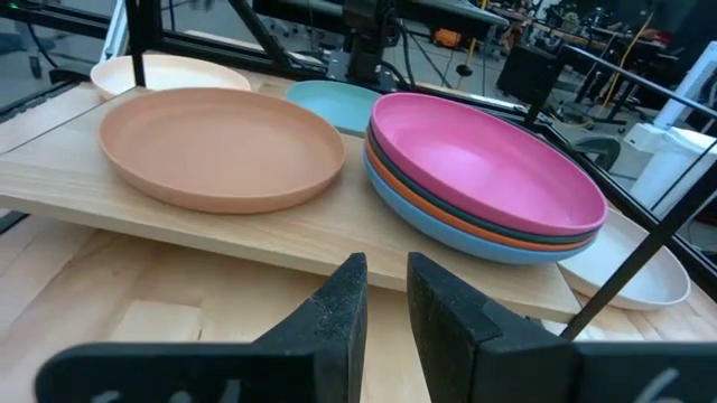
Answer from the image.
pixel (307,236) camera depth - 9.4 inches
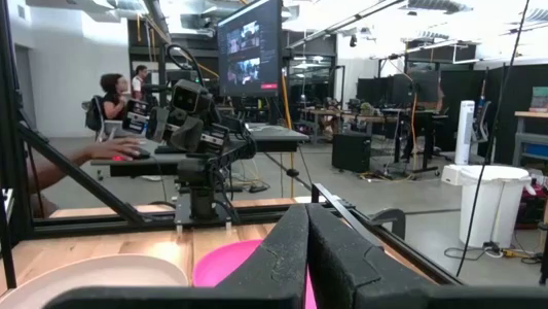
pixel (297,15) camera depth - 178.5 inches
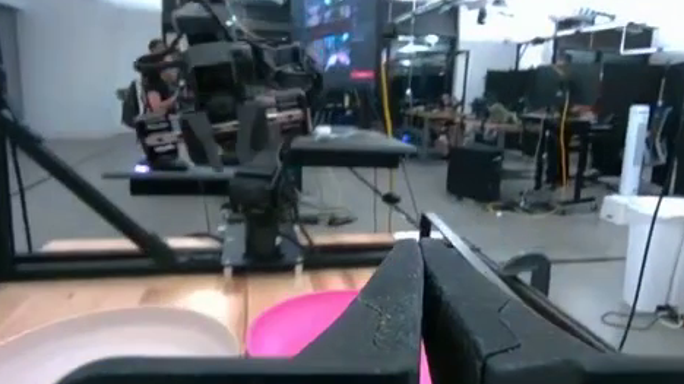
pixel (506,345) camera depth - 2.4 inches
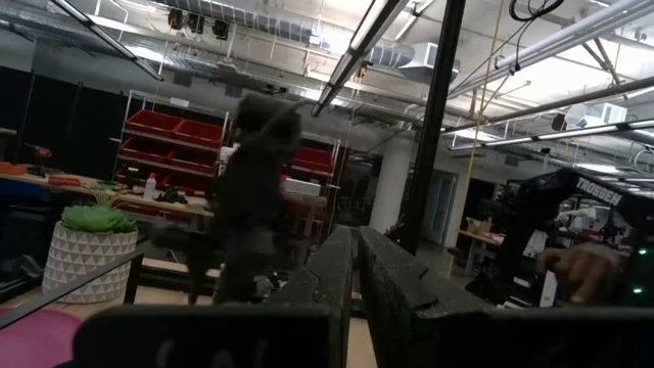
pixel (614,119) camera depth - 142.1 inches
